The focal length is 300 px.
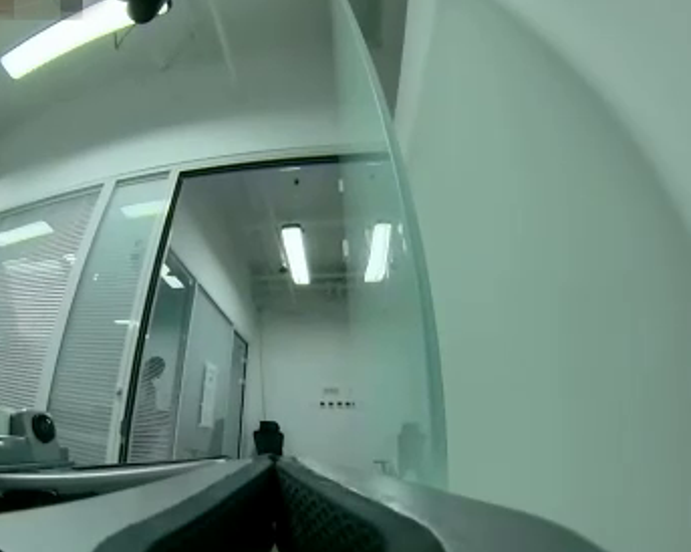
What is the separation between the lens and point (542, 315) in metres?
0.502

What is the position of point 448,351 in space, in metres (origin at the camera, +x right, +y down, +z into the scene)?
(0.315, 0.221, 0.912)

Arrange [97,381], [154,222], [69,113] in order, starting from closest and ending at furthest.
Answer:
[97,381] → [154,222] → [69,113]

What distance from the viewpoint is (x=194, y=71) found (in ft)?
6.084

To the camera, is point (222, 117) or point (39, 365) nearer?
point (39, 365)

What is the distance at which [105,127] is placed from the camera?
63.32 inches

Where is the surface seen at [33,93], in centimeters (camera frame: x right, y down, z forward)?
(-272.1, -183.0, 167.3)

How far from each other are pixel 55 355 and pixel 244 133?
1439 millimetres

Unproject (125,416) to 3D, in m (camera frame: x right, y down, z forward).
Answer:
(-0.773, 0.508, 0.838)

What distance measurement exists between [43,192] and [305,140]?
1.744 meters

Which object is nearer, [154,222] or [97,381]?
[97,381]

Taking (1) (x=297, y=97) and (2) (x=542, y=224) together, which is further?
(1) (x=297, y=97)

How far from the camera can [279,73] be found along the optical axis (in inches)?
69.39

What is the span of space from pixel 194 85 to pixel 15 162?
5.672 ft

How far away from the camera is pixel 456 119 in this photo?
80.5 centimetres

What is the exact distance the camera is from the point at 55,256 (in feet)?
3.772

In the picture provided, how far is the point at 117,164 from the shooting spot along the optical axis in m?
1.422

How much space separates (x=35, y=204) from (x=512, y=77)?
243.6 cm

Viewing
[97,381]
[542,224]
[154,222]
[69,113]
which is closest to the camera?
[542,224]

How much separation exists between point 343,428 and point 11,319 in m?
3.955

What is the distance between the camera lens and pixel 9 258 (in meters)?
1.140

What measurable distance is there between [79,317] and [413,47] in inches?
70.04

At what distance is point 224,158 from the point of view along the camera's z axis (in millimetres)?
1390
